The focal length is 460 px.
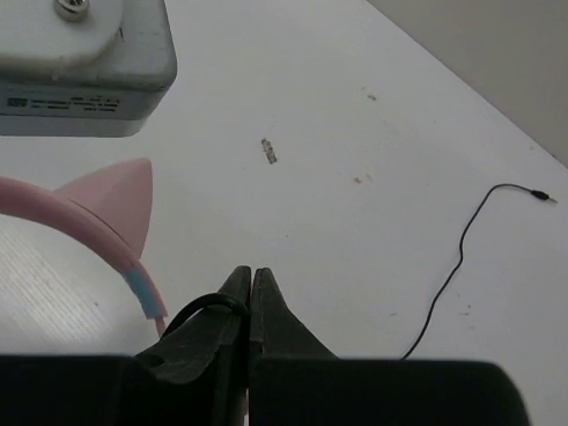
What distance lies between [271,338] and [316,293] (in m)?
0.34

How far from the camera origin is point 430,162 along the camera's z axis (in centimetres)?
54.7

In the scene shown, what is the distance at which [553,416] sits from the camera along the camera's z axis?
0.44 metres

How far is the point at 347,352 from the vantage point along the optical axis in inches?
15.98

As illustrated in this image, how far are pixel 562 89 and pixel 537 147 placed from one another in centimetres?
8.4

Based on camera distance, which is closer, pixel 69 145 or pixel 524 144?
pixel 69 145

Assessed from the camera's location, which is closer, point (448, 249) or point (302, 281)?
point (302, 281)

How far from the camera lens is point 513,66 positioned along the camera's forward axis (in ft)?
1.93

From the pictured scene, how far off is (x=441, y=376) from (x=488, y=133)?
0.64m

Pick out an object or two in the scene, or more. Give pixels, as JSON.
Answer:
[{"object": "thin black cable", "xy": [193, 309]}]

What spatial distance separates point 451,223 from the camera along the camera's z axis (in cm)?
51.3

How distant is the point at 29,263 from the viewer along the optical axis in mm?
356

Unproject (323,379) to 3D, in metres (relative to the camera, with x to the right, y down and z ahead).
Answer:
(0.003, 0.012, 0.032)

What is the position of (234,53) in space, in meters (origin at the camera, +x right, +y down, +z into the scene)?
(-0.058, -0.185, 0.528)

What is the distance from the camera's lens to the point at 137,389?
0.113ft

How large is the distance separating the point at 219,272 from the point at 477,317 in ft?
0.88

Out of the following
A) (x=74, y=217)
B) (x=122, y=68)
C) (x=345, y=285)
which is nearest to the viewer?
(x=122, y=68)

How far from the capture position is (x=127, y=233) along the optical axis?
0.21m
